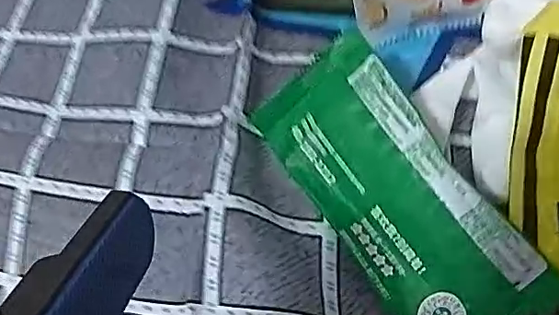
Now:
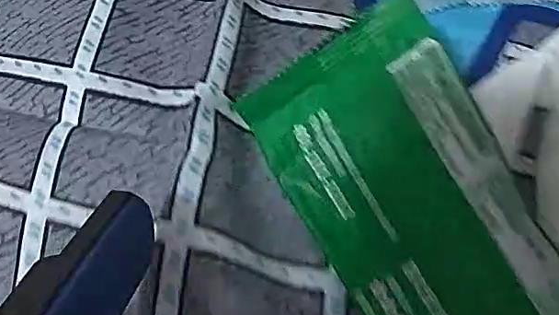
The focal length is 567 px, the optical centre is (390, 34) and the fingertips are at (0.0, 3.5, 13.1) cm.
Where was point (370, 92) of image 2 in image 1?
[338, 98]
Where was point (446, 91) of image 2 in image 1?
[386, 88]
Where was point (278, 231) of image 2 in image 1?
[287, 199]
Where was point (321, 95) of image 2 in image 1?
[307, 104]
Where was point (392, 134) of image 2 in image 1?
[354, 123]
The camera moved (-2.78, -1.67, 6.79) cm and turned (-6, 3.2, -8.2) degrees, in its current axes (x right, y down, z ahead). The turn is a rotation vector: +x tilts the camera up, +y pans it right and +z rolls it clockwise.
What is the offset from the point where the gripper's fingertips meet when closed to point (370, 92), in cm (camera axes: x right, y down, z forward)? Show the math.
Match in image 1: (338, 98)
Lens distortion: small
Corrected for the turn = (338, 98) rotated by (6, -3.2, 8.2) degrees = (302, 28)
Parallax in x = 302 - 370 = -68 px
Pixels from centre = 302 - 390 = -88 px
Depth = (focal length * move right - pixels from centre * move ahead) / parallax = (567 * (-2.78) - (-88) * 6.79) / (-68) = (-1576.26 - (-597.52)) / (-68) = -978.74 / (-68) = 14.4 cm
Right of the camera = (x - centre x) * depth / focal length = (370 - 390) * 14.4 / 567 = -0.5 cm
Down from the camera = (y - centre y) * depth / focal length = (92 - 34) * 14.4 / 567 = 1.5 cm
From the fingertips = (right, down, depth) - fingertips = (-0.5, 1.5, 14.4) - (0.0, 3.5, 13.1) = (-0.5, -2.0, 1.3) cm
Between the fingers? no
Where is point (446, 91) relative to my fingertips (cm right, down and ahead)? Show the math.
Match in image 1: (386, 88)
Lens distortion: small
Corrected for the turn = (386, 88) rotated by (6, -3.2, 8.2) degrees = (351, 25)
Parallax in x = 351 - 446 = -95 px
Pixels from centre = 351 - 390 = -39 px
Depth = (focal length * move right - pixels from centre * move ahead) / parallax = (567 * (-2.78) - (-39) * 6.79) / (-95) = (-1576.26 - (-264.81)) / (-95) = -1311.45 / (-95) = 13.8 cm
Right of the camera = (x - centre x) * depth / focal length = (446 - 390) * 13.8 / 567 = 1.4 cm
Down from the camera = (y - centre y) * depth / focal length = (91 - 34) * 13.8 / 567 = 1.4 cm
From the fingertips = (right, down, depth) - fingertips = (1.4, 1.4, 13.8) - (0.0, 3.5, 13.1) = (1.4, -2.1, 0.7) cm
Between the fingers? maybe
